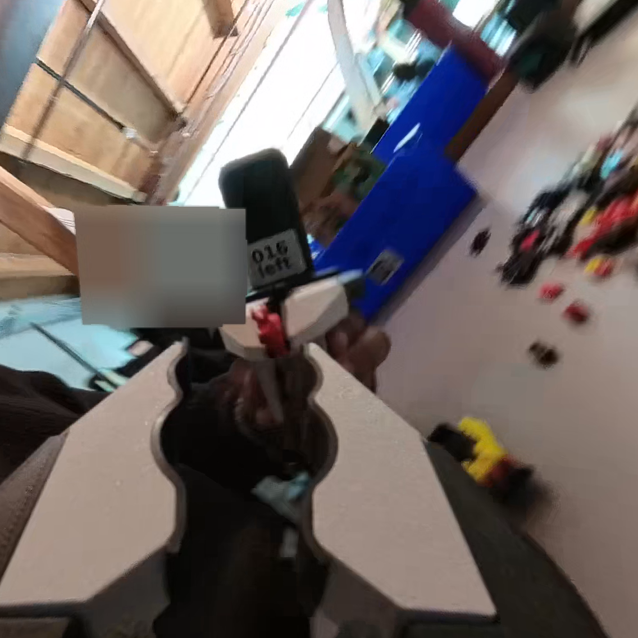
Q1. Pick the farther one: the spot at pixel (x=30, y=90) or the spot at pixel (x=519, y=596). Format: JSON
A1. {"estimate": "spot at pixel (x=30, y=90)"}

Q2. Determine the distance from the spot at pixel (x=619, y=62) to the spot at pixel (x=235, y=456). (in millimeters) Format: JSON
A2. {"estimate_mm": 485}

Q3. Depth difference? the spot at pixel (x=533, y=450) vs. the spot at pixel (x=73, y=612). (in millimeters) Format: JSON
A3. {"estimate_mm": 148}

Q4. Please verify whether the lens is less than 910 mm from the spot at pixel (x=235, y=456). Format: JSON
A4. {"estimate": true}

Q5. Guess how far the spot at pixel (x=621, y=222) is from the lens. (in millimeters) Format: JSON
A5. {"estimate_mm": 260}

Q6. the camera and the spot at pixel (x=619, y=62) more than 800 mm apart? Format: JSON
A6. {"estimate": false}

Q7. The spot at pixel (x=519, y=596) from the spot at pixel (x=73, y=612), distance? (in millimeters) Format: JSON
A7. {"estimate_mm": 63}

